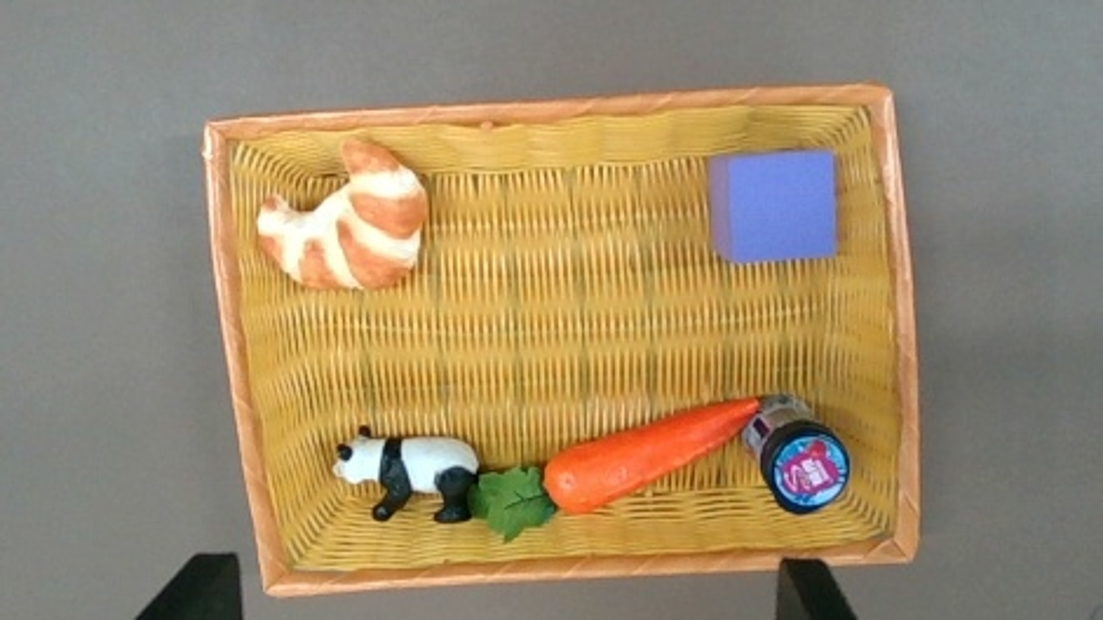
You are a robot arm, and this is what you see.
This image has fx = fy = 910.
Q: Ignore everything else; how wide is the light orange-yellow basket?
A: 0.280m or so.
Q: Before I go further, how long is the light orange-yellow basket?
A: Roughly 0.398m.
